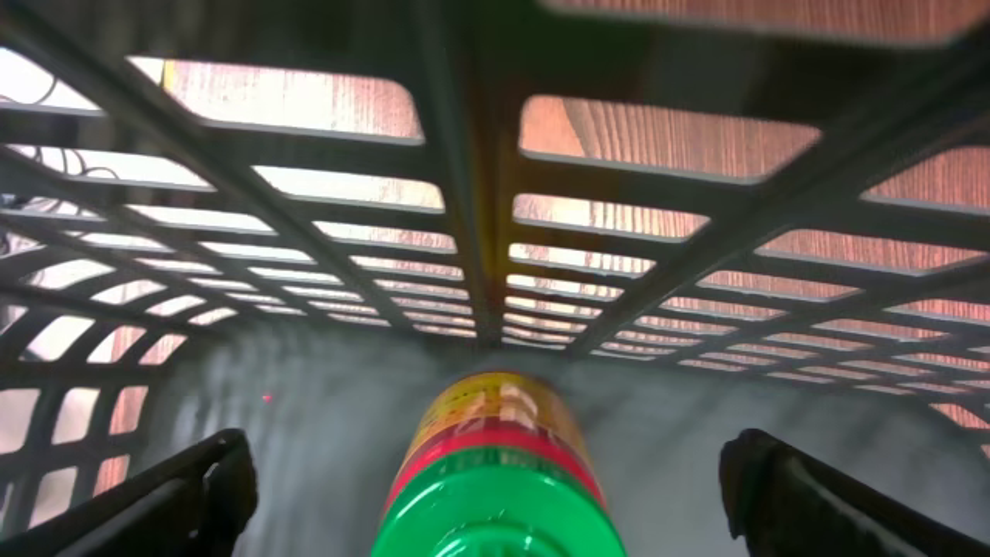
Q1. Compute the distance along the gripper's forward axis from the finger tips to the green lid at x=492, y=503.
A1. 0.6 centimeters

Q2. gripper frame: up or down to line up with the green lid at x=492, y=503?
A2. Down

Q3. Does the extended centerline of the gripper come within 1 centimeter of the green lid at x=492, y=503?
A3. No

